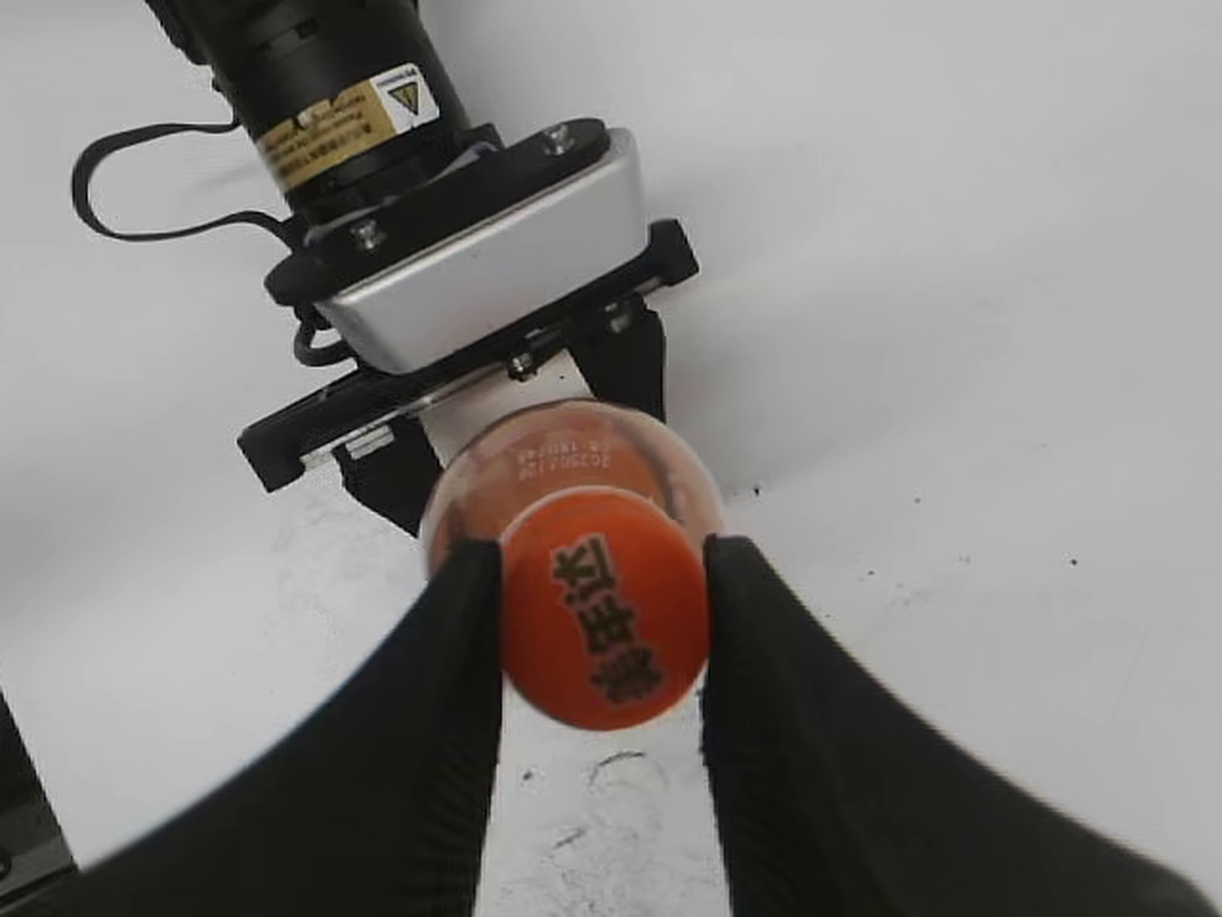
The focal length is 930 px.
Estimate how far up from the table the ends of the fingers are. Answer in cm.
23.9 cm

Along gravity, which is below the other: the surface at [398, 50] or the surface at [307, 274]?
the surface at [398, 50]

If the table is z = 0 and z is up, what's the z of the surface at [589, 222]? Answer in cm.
16.0 cm

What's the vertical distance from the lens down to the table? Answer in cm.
36.0 cm

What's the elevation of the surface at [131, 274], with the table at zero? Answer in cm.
0.0 cm

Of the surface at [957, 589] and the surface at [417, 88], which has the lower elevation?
the surface at [957, 589]

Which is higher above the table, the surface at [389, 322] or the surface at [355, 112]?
the surface at [389, 322]

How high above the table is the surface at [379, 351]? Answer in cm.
15.7 cm

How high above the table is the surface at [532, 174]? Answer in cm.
16.1 cm

